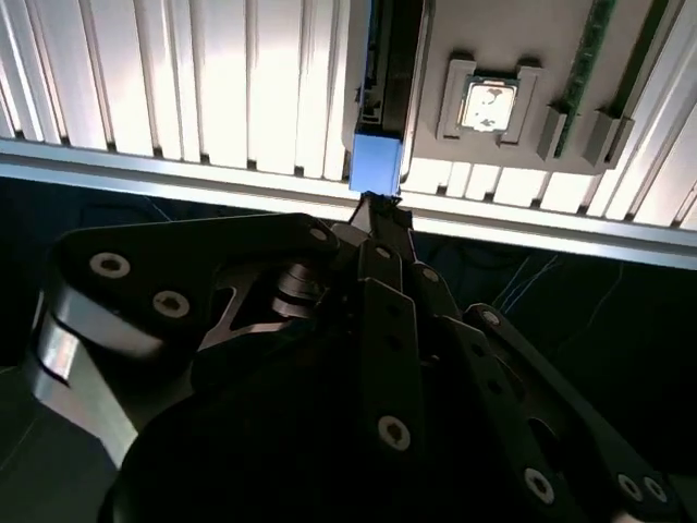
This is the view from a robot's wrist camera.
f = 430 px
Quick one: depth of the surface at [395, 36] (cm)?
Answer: 16.1 cm
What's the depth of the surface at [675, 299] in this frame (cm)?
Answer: 138.0 cm
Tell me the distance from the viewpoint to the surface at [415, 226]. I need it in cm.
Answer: 37.6 cm
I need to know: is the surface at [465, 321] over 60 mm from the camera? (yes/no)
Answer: yes
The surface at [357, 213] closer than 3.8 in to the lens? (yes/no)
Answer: no
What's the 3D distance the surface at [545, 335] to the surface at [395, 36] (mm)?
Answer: 1523 mm
